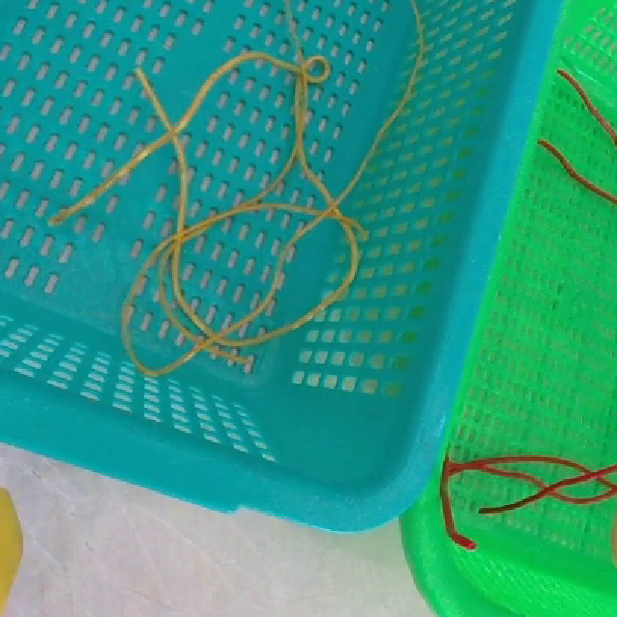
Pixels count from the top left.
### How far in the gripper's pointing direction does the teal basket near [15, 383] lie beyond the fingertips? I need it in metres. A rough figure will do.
~0.07 metres

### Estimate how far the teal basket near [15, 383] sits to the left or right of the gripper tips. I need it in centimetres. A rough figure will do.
left 8 centimetres

